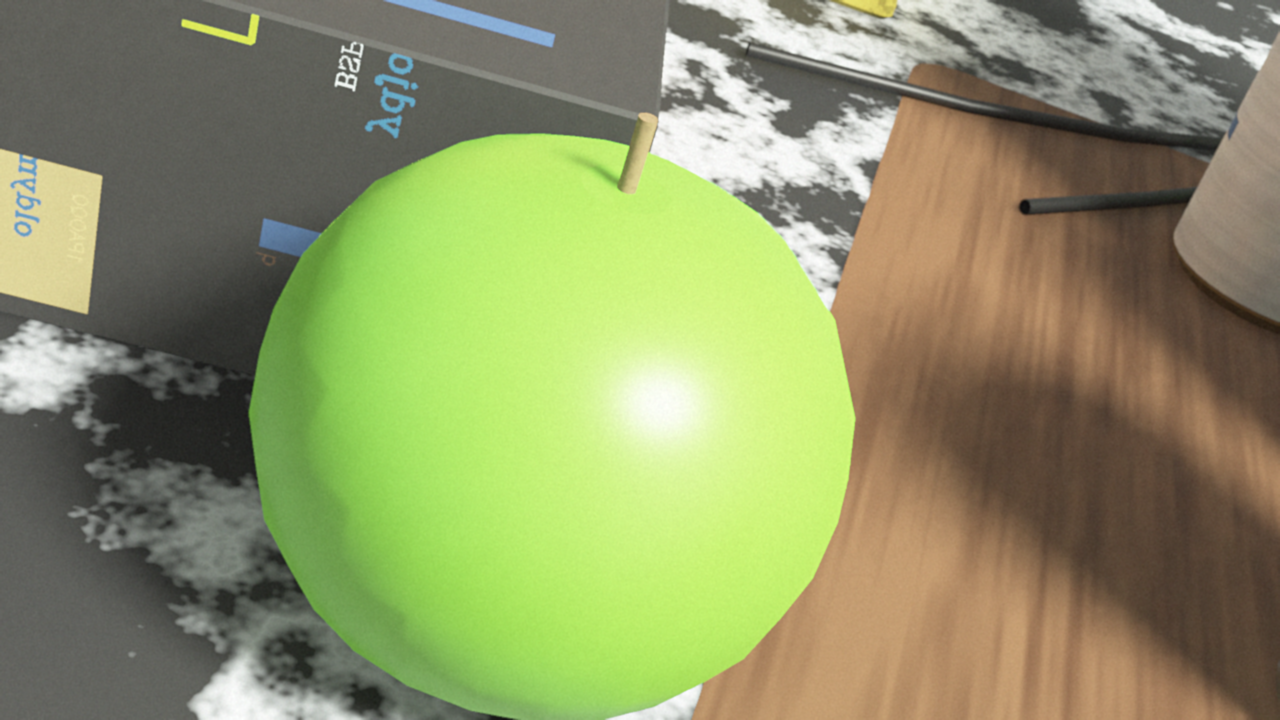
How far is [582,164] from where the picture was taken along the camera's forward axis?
0.208m

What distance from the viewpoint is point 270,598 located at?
0.237 metres

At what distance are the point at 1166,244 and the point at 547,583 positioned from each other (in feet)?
0.941

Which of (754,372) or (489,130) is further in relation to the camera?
(489,130)

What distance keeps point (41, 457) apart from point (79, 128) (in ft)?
0.168

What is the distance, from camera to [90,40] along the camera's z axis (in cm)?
24.6

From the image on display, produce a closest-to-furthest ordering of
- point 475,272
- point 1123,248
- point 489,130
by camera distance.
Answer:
point 475,272 → point 489,130 → point 1123,248

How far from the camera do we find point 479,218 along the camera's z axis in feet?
0.647

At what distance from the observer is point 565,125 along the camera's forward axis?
250 mm

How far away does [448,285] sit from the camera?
0.191 meters

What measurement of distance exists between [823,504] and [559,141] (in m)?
0.059

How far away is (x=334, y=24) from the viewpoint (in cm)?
24.5

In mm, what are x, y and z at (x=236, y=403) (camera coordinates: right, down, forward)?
(-67, 7, 271)

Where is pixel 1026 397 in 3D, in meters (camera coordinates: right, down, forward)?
(0.081, 0.008, 0.343)

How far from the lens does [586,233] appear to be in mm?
196

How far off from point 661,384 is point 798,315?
0.026 meters

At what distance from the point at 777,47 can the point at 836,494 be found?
278 mm

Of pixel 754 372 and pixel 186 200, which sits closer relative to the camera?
pixel 754 372

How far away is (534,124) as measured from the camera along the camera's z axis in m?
0.250

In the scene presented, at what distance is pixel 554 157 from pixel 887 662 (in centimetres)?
10.4

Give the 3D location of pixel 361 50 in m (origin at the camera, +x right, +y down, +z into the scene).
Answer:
(-0.042, -0.046, 0.245)

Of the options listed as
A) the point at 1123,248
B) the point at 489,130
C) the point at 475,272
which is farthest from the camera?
the point at 1123,248
